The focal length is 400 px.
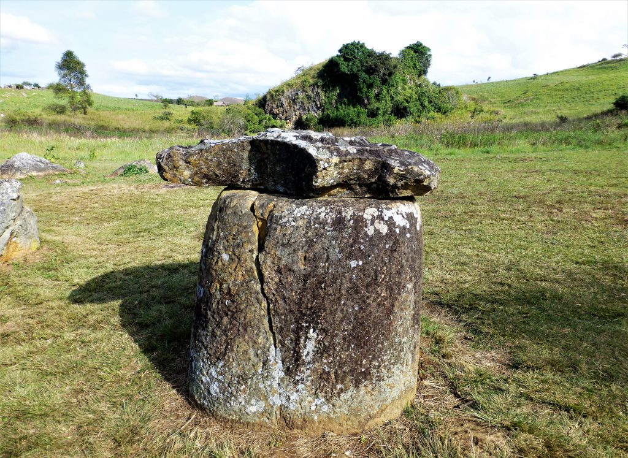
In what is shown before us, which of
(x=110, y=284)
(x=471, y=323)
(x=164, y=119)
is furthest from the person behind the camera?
(x=164, y=119)

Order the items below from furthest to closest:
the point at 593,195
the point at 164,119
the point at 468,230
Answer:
the point at 164,119, the point at 593,195, the point at 468,230

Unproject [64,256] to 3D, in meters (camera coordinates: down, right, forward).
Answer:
(0.45, -4.04, 6.43)

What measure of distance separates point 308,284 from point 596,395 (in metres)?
2.36

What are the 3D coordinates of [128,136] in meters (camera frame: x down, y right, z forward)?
(-6.65, -13.33, 28.52)

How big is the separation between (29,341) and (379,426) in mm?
3526

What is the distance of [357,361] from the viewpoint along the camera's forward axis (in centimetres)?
270

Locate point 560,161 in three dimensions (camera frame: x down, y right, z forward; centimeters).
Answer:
(-241, 879, 1418)

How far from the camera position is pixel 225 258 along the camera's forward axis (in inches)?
110

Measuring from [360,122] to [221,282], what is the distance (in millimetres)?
37410

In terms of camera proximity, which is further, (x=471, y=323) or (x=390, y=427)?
(x=471, y=323)

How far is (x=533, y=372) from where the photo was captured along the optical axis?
3285 millimetres

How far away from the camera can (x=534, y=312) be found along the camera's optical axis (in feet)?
14.0

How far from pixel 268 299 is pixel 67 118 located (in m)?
51.3

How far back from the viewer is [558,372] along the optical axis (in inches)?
129

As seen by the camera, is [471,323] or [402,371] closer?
[402,371]

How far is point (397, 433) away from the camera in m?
2.73

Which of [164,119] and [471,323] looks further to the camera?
[164,119]

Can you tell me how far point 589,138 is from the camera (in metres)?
17.4

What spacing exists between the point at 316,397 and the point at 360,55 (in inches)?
1547

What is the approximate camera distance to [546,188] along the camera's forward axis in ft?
34.1

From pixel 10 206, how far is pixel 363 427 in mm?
6228

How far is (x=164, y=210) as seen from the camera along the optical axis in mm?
9531
